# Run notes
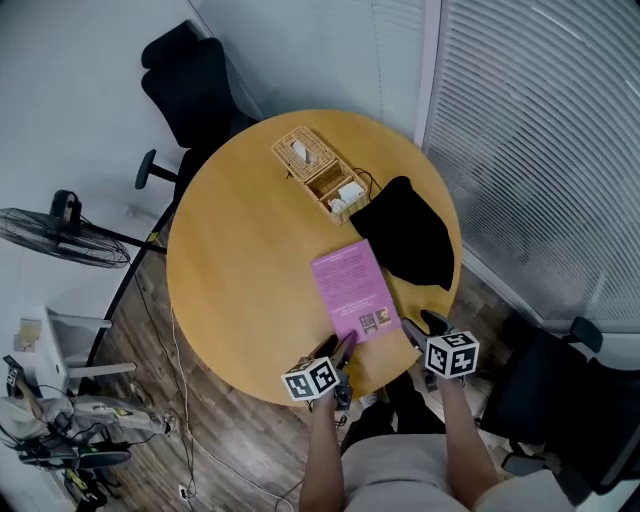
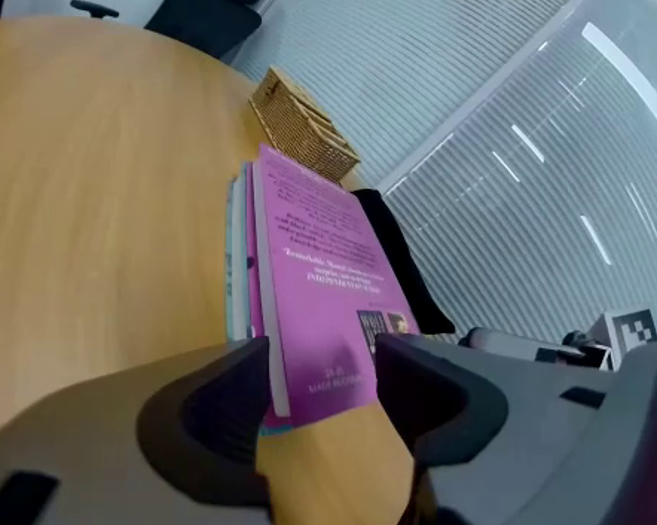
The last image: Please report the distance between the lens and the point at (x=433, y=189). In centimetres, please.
approx. 58.6 centimeters
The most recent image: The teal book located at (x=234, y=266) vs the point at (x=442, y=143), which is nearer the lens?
the teal book located at (x=234, y=266)
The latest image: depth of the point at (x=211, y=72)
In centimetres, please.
approx. 38.4 centimeters
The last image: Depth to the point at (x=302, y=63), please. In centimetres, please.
approx. 65.5 centimeters
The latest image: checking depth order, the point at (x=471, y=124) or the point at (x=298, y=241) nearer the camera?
the point at (x=298, y=241)
